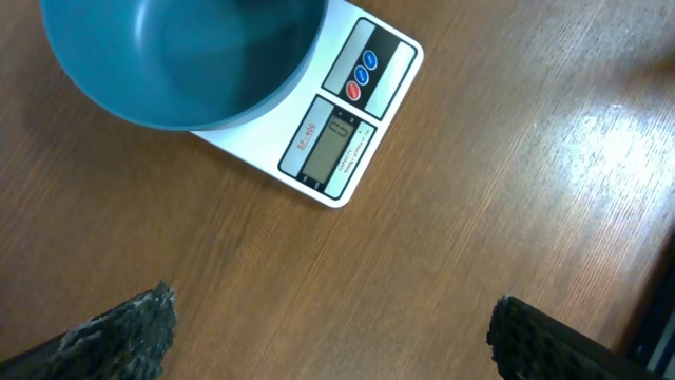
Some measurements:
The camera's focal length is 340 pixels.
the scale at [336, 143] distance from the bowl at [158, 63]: 14.7 centimeters
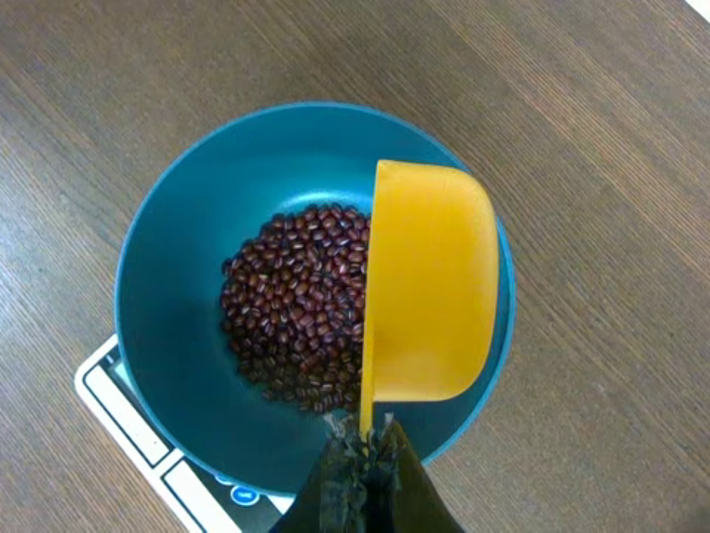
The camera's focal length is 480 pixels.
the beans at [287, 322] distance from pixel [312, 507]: 20.1 centimeters
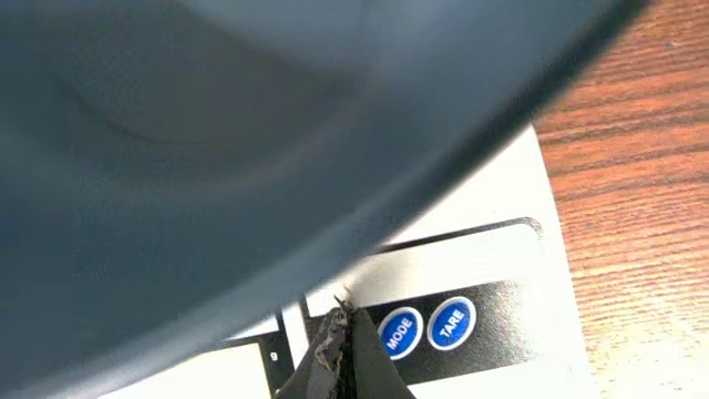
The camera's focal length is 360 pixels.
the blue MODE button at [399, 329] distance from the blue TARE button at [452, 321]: 1.5 centimeters
